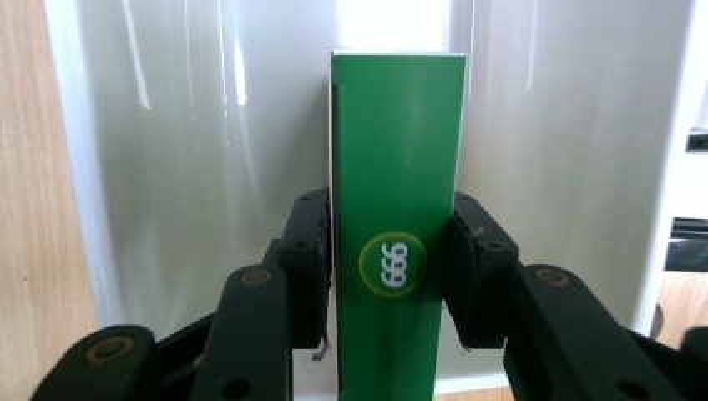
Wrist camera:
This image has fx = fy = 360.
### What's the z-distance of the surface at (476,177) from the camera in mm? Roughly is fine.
232

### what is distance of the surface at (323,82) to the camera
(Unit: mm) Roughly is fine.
213

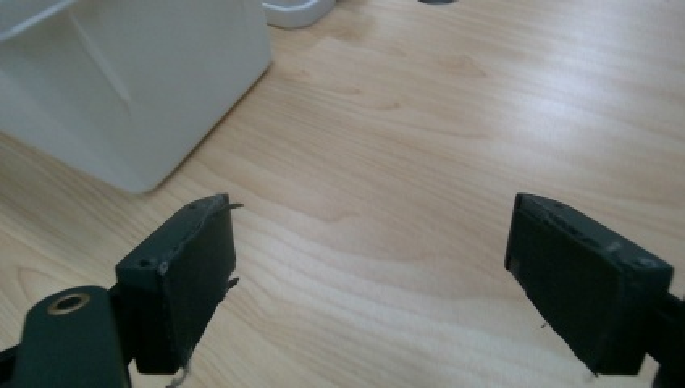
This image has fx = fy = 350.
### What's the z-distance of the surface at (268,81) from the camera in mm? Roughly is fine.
282

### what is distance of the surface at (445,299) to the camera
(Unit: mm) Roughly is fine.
181

